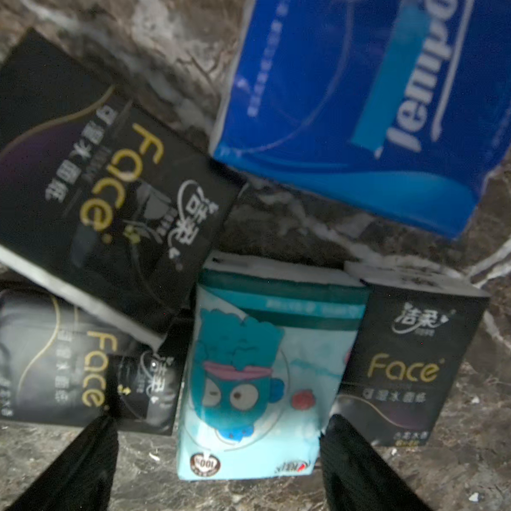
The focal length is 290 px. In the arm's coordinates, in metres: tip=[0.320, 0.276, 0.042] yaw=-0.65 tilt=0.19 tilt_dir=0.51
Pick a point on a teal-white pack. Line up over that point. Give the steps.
Teal-white pack: pixel (252, 375)
Where the gripper would land: (216, 425)
Gap right in the picture ≈ 0.011 m
Gap up in the picture ≈ 0.018 m
Picture right, in the arm's axes = (cos(yaw), sin(yaw)) = (cos(-0.65), sin(-0.65)) = (0.796, -0.605)
Picture up, in the arm's axes = (-sin(yaw), cos(yaw)) = (0.605, 0.796)
Move = gap right × picture right + gap up × picture up = 0.011 × (0.796, -0.605) + 0.018 × (0.605, 0.796) = (0.020, 0.008) m
Target = tip + move = (0.320, 0.276) + (0.020, 0.008) = (0.340, 0.284) m
Distance to move = √(0.020² + 0.008²) = 0.022 m
Lined up before moving (within 0.02 m)? 0.022 ≥ 0.02, so no
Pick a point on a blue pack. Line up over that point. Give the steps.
Blue pack: pixel (386, 111)
Where the gripper would land: (216, 425)
Gap right in the picture ≈ 0.041 m
Gap up in the picture ≈ 0.089 m
Picture right, in the arm's axes = (cos(yaw), sin(yaw)) = (cos(-0.65), sin(-0.65)) = (0.796, -0.605)
Picture up, in the arm's axes = (-sin(yaw), cos(yaw)) = (0.605, 0.796)
Move = gap right × picture right + gap up × picture up = 0.041 × (0.796, -0.605) + 0.089 × (0.605, 0.796) = (0.086, 0.046) m
Target = tip + move = (0.320, 0.276) + (0.086, 0.046) = (0.406, 0.322) m
Distance to move = √(0.086² + 0.046²) = 0.098 m
Lined up before moving (within 0.02 m)? 0.098 ≥ 0.02, so no
